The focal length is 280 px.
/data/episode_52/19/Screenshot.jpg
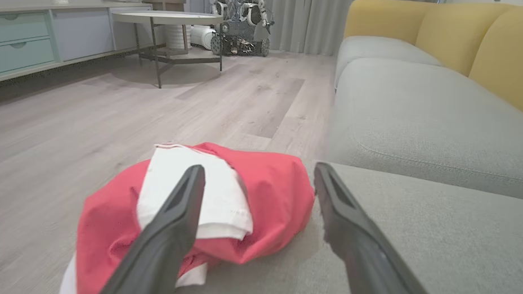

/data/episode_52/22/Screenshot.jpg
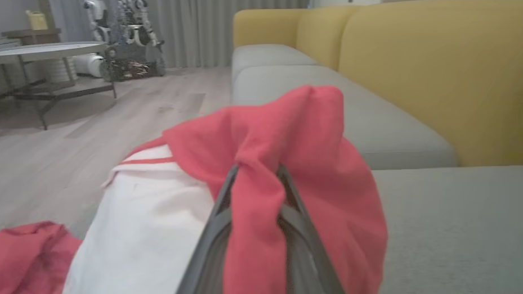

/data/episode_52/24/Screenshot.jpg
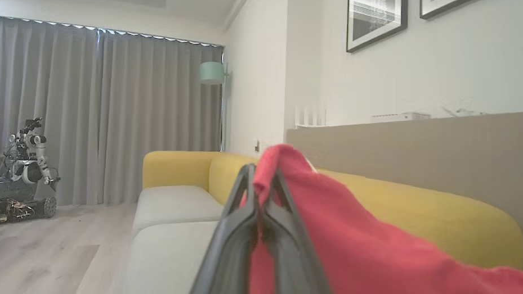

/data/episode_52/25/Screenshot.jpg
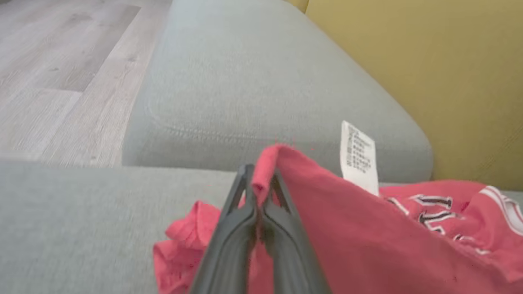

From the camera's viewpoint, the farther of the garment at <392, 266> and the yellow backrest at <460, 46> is the yellow backrest.
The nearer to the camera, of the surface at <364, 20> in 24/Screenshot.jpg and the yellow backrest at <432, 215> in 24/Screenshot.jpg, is the yellow backrest at <432, 215> in 24/Screenshot.jpg.
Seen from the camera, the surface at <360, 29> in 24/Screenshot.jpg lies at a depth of 1.55 m.
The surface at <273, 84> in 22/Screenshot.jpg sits 1.15 m from the camera.
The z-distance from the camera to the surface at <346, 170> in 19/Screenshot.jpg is 0.43 m.
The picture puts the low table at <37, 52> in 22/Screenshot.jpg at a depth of 1.58 m.
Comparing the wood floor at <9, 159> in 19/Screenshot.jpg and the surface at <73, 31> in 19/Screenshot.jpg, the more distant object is the surface at <73, 31> in 19/Screenshot.jpg.
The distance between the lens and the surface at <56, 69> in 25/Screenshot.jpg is 1.04 m.
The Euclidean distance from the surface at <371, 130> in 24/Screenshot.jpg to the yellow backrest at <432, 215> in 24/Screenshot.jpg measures 0.60 m.
